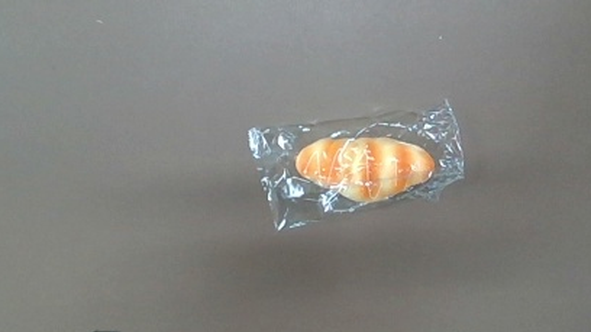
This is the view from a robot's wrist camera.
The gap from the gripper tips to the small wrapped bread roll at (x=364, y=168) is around 37.5 cm.
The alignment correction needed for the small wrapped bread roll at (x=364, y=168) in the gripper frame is 5.4 cm right and 4.1 cm down.
